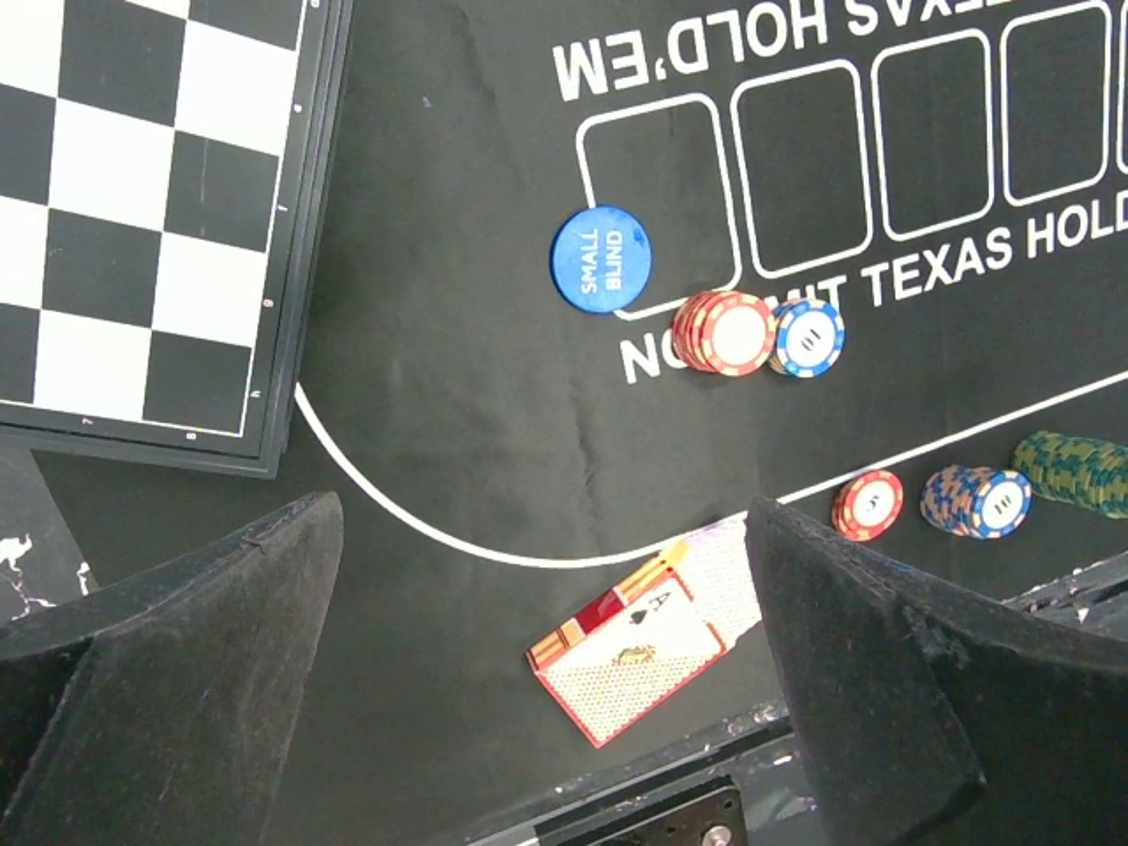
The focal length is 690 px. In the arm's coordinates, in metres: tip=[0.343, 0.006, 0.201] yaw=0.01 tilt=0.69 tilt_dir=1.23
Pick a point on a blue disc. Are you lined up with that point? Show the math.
Blue disc: at (601, 251)
Going straight down, the gripper lands at: (439, 377)
Gap right in the image ≈ 0.077 m
Gap up in the image ≈ 0.057 m
Image right, in the arm's axes = (cos(yaw), sin(yaw)) = (cos(0.01), sin(0.01)) = (1.000, 0.010)
Image up, in the arm's axes = (-sin(yaw), cos(yaw)) = (-0.010, 1.000)
Move = gap right × image right + gap up × image up = 0.077 × (1.000, 0.010) + 0.057 × (-0.010, 1.000) = (0.076, 0.058) m
Target = tip + move = (0.343, 0.006) + (0.076, 0.058) = (0.419, 0.064) m
Distance to move = √(0.076² + 0.058²) = 0.096 m
Lined up (within 0.02 m)? 0.096 ≥ 0.02, so no
